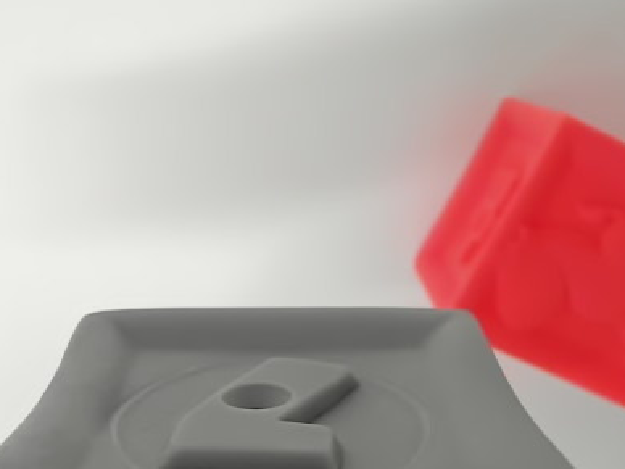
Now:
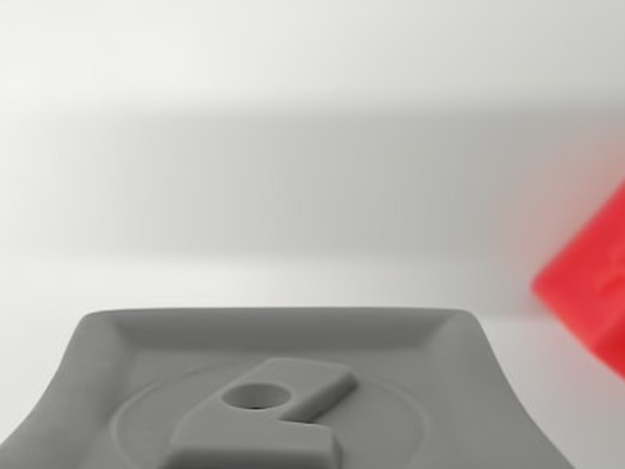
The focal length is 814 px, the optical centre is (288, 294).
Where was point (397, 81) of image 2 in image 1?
[229, 87]
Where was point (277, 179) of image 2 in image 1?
[136, 208]
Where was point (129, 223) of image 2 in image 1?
[2, 280]
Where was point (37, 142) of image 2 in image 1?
out of view
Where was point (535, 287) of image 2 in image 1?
[417, 265]
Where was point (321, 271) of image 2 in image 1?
[202, 290]
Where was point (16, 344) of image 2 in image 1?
out of view
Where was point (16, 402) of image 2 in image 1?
out of view
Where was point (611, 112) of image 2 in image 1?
[451, 73]
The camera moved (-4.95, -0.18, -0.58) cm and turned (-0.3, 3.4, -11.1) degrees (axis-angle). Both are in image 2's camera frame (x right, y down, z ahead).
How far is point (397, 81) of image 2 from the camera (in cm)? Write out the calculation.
In image 1: (229, 87)
Lens distortion: small
Corrected for the turn = (229, 87) rotated by (0.3, -3.4, 11.1) degrees = (222, 69)
Parallax in x = 222 - 397 = -175 px
Pixels from centre = 222 - 288 = -66 px
Depth = (focal length * move right - pixels from centre * move ahead) / parallax = (814 * (-4.95) - (-66) * (-0.58)) / (-175) = (-4029.3 - 38.28) / (-175) = -4067.58 / (-175) = 23.2 cm
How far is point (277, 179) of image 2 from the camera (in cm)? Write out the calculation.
In image 1: (136, 208)
Lens distortion: small
Corrected for the turn = (136, 208) rotated by (0.3, -3.4, 11.1) degrees = (106, 170)
Parallax in x = 106 - 277 = -171 px
Pixels from centre = 106 - 288 = -182 px
Depth = (focal length * move right - pixels from centre * move ahead) / parallax = (814 * (-4.95) - (-182) * (-0.58)) / (-171) = (-4029.3 - 105.56) / (-171) = -4134.86 / (-171) = 24.2 cm
